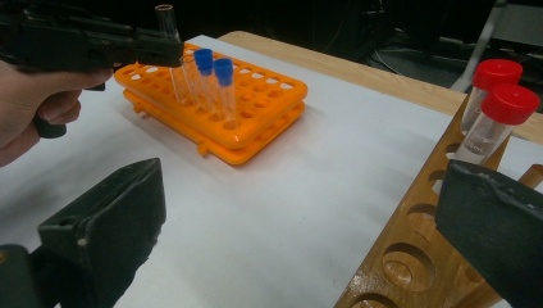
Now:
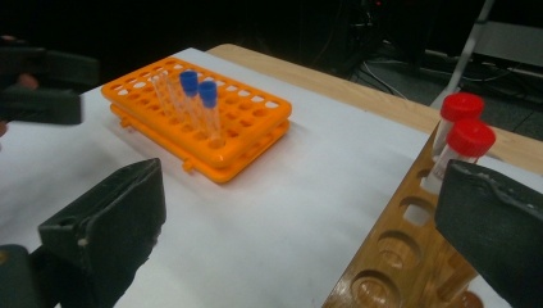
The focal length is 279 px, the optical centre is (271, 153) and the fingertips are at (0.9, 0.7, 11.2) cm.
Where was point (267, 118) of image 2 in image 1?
[282, 99]
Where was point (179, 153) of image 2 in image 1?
[194, 136]
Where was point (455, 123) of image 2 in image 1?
[490, 90]
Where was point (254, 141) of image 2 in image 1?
[269, 123]
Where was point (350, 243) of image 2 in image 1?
[371, 224]
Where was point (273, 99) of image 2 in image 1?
[288, 81]
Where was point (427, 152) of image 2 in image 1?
[456, 126]
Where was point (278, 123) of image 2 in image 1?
[293, 105]
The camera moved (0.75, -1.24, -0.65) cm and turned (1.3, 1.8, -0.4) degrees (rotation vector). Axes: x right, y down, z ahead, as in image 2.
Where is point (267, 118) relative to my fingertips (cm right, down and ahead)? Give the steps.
Same point in image 1: (282, 99)
Lens distortion: small
With the camera's turn undone = (282, 99) rotated by (-1.3, -1.8, 0.4) degrees = (274, 106)
Disparity in y = 106 − 118 = -12 px
Pixels from centre = 106 − 153 = -47 px
Depth = (focal length × move down − pixels from centre × move ahead) / disparity = (279 × (-1.24) − (-47) × (-0.65)) / (-12) = (-345.96 − 30.55) / (-12) = -376.51 / (-12) = 31.4 cm
Right of the camera = (x − centre x) × depth / focal length = (267 − 271) × 31.4 / 279 = -0.5 cm
Down from the camera = (y − centre y) × depth / focal length = (118 − 153) × 31.4 / 279 = -3.9 cm
From the fingertips = (right, down, depth) − fingertips = (-0.5, -3.9, 31.4) − (0.9, 0.7, 11.2) = (-1.4, -4.6, 20.2) cm
Would the fingertips close on that exact spot? no
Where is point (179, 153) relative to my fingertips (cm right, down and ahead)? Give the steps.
Same point in image 1: (194, 136)
Lens distortion: small
With the camera's turn undone = (194, 136) rotated by (-1.3, -1.8, 0.4) degrees = (185, 142)
Disparity in y = 142 − 153 = -11 px
Pixels from centre = 142 − 153 = -11 px
Depth = (focal length × move down − pixels from centre × move ahead) / disparity = (279 × (-1.24) − (-11) × (-0.65)) / (-11) = (-345.96 − 7.15) / (-11) = -353.11 / (-11) = 32.1 cm
Right of the camera = (x − centre x) × depth / focal length = (179 − 271) × 32.1 / 279 = -10.6 cm
Down from the camera = (y − centre y) × depth / focal length = (153 − 153) × 32.1 / 279 = 0.0 cm
From the fingertips = (right, down, depth) − fingertips = (-10.6, 0.0, 32.1) − (0.9, 0.7, 11.2) = (-11.5, -0.7, 20.9) cm
Would the fingertips close on that exact spot? no
